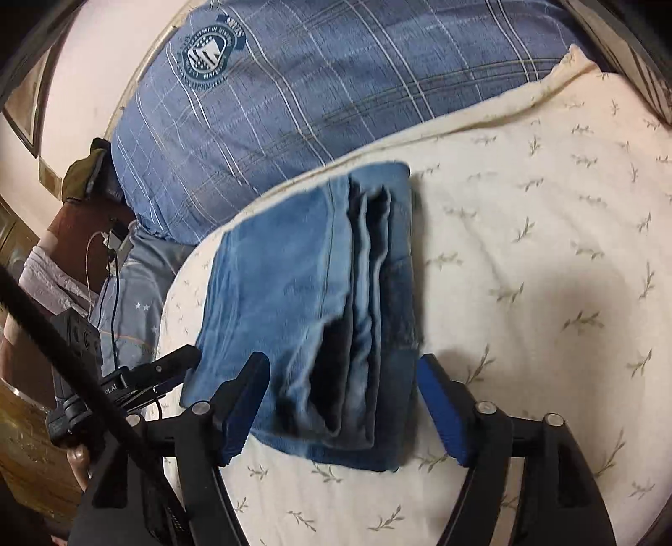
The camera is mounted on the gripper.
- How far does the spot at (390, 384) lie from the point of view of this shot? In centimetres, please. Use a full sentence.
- From where the picture was taken, the spot at (390, 384) is about 12.1 cm away.
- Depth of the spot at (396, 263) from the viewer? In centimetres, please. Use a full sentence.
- Along the camera's viewing axis, the spot at (396, 263) is 15.0 cm out.
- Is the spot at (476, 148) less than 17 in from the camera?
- Yes.
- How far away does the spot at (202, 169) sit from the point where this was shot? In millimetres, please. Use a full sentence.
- Seen from the camera, the spot at (202, 169) lies at a depth of 411 mm.
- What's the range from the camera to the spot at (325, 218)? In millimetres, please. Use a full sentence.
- The spot at (325, 218) is at a depth of 156 mm.
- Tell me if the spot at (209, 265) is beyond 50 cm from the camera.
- No.
